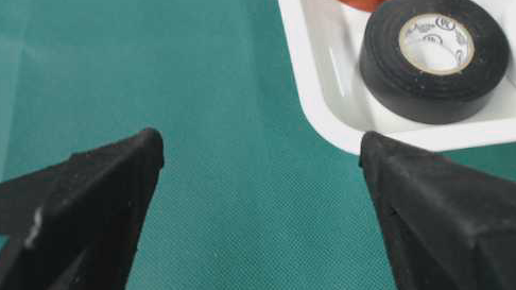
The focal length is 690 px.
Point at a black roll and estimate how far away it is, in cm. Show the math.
Location: (422, 92)
Endpoints: (365, 33), (501, 79)
Apparent size = √((501 − 365)² + (79 − 33)²) = 144 px
Physical size ≈ 6.8 cm
Depth = focal length × physical size / apparent size = 690 × 6.8 / 144 = 32.6 cm
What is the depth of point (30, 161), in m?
0.32
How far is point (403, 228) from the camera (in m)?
0.13
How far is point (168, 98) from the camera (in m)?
0.34
